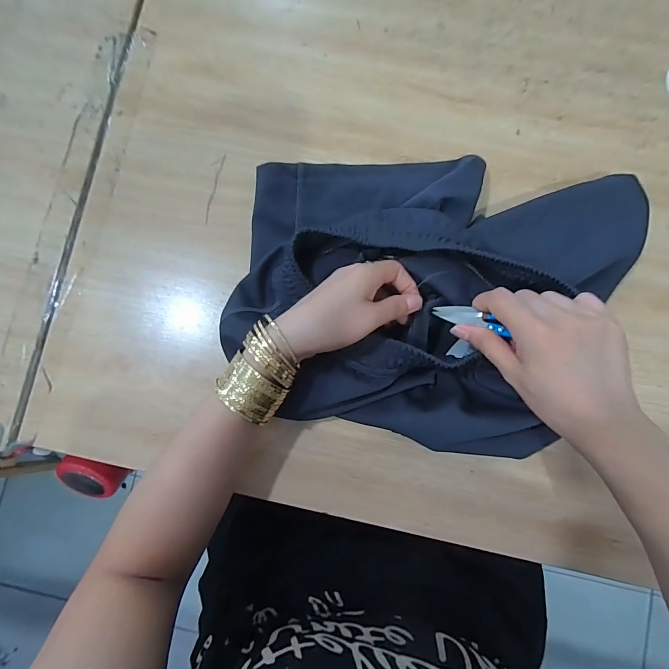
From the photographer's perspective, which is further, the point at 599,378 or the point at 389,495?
the point at 389,495

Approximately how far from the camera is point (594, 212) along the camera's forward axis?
0.329 meters

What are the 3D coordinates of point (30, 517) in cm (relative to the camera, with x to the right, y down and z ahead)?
(-102.7, 61.8, 118.9)

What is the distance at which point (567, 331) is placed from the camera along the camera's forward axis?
0.741 feet

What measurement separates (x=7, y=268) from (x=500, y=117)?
0.527 metres

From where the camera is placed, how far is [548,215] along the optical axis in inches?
13.03

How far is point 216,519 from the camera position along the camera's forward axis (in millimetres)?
285

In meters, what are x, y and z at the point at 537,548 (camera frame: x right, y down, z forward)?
(0.186, 0.196, 0.322)

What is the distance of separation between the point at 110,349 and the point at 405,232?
0.309m

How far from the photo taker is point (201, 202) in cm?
36.1

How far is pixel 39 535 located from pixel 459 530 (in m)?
1.536

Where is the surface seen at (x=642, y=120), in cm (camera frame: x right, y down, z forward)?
(31.8, -22.1, 36.3)

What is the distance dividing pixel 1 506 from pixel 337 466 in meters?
1.383

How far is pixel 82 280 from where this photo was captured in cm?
36.0

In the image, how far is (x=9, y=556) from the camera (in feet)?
3.784

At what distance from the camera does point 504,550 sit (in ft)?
1.053

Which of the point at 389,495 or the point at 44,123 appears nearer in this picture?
the point at 389,495

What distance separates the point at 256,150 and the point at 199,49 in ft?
0.449

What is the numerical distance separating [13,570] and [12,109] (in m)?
1.489

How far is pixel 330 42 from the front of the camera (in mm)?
375

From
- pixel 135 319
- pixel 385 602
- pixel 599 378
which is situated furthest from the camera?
pixel 135 319

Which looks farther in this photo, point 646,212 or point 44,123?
point 44,123

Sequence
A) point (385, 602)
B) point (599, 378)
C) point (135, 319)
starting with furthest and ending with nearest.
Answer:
point (135, 319), point (385, 602), point (599, 378)
